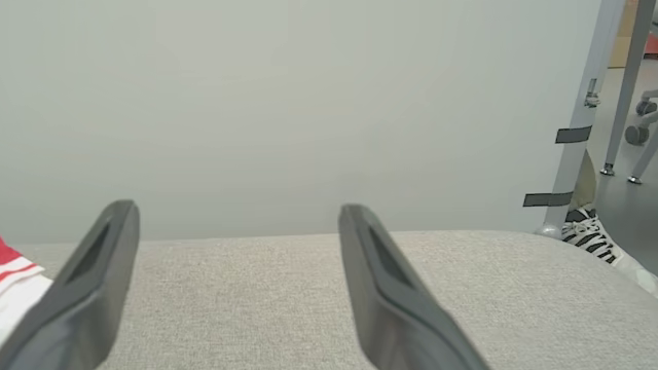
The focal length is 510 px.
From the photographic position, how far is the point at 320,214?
710 millimetres

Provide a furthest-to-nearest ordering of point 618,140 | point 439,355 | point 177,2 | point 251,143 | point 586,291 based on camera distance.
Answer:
point 618,140, point 251,143, point 177,2, point 586,291, point 439,355

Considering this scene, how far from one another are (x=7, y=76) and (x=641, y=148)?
73.19 inches

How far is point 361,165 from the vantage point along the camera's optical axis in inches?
27.09

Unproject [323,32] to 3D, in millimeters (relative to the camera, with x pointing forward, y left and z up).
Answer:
(603, 7, 181)

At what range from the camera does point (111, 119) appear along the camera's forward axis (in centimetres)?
59.9

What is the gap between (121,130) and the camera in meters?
0.607

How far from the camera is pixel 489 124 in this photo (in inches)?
27.34

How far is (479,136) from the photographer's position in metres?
0.699

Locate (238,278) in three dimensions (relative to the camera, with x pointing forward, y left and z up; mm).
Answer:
(398, 72, -75)

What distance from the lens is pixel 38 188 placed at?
62.1 centimetres

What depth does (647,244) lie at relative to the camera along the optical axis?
4.152 ft

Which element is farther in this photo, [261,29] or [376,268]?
[261,29]

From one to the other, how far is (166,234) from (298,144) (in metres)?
0.224

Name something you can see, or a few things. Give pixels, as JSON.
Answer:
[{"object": "shoe", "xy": [602, 245]}]

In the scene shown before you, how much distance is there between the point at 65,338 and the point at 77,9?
0.577 metres

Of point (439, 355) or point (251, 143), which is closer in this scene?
point (439, 355)

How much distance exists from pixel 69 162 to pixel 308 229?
0.340m
